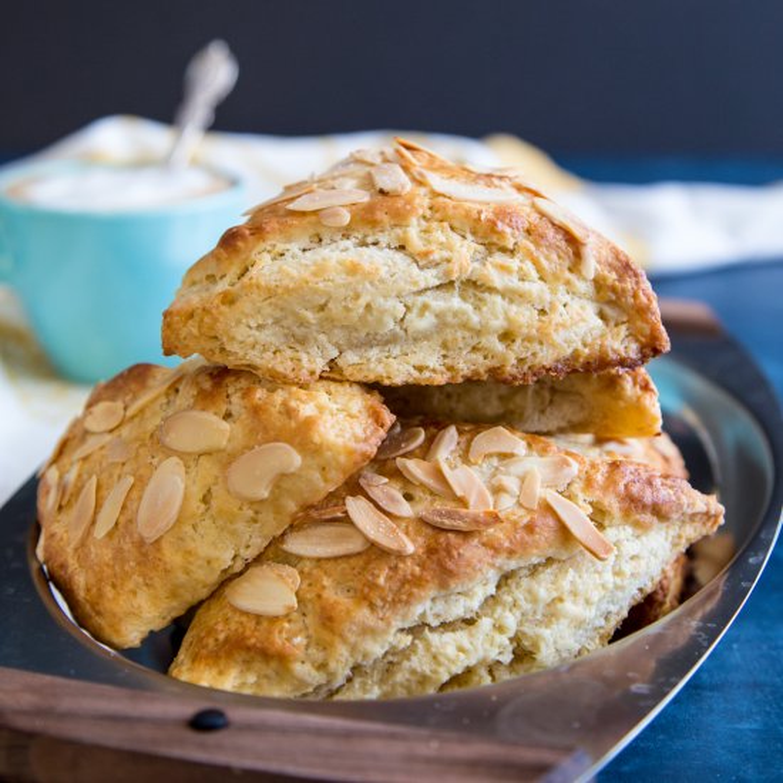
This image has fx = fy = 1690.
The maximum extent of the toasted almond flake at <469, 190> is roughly 0.019 m.
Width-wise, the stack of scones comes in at 0.128 m.
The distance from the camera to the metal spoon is 0.599 m.
